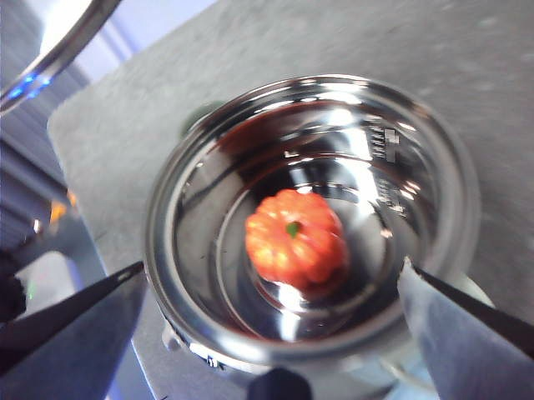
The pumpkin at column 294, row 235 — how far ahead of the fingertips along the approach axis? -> 138 millimetres.
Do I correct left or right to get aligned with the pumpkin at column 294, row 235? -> Right.
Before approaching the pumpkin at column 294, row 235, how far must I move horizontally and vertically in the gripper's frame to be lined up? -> 16 millimetres to the right, 55 millimetres down.
